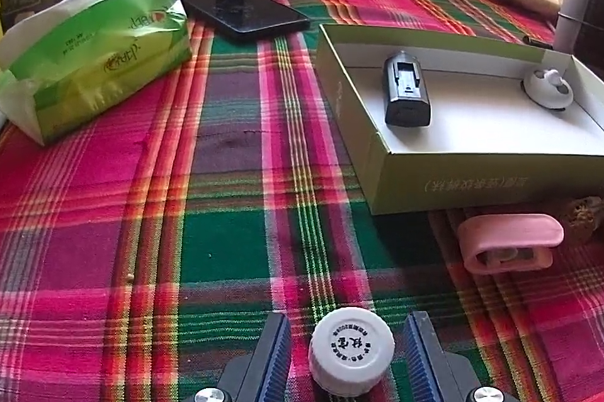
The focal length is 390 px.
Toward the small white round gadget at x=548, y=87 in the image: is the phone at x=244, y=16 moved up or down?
Down.

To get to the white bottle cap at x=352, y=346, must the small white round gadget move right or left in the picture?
Left.

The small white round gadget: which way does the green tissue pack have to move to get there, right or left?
Right.

